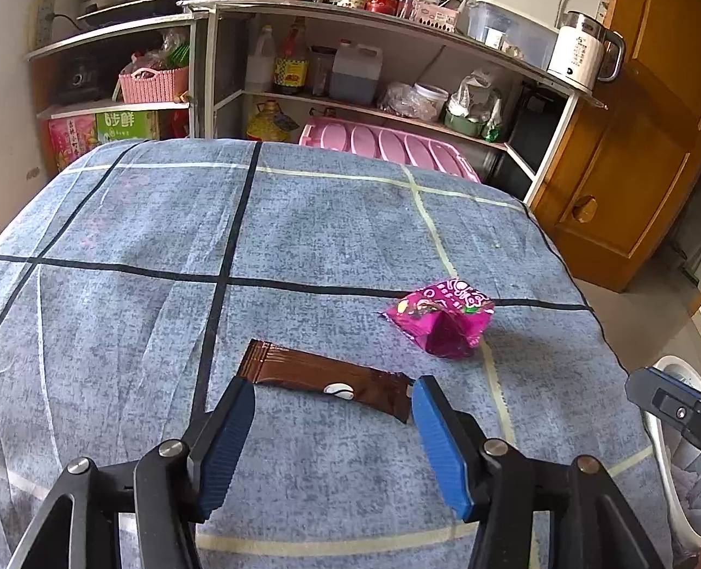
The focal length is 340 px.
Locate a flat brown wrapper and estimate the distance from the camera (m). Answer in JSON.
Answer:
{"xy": [326, 384], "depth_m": 0.159}

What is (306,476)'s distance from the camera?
13.4 cm

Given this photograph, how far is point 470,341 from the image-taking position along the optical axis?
0.536 feet

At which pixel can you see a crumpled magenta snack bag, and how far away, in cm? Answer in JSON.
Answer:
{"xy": [443, 320], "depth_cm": 16.3}

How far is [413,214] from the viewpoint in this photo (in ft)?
1.02

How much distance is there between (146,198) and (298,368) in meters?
0.22

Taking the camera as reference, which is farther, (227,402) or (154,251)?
(154,251)

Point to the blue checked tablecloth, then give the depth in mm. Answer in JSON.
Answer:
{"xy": [133, 263], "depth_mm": 199}

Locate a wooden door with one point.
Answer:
(666, 95)

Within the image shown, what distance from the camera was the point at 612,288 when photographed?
1289 mm

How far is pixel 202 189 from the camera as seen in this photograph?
0.905 feet

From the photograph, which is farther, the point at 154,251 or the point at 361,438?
the point at 154,251

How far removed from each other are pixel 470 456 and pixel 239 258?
19.8 cm

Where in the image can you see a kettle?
(584,54)

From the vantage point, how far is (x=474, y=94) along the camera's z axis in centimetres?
94.7

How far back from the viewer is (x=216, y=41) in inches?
26.09

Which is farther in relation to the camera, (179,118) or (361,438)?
(179,118)

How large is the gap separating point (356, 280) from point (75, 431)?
0.659 feet

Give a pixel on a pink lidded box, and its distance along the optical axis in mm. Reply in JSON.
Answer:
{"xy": [389, 146], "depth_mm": 954}

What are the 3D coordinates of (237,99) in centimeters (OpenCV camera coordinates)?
(-39.6, -67.1, 101.8)

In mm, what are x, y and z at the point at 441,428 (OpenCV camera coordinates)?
(26, 40, 85)

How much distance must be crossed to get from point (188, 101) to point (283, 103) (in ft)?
1.41

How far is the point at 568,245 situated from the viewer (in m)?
1.17
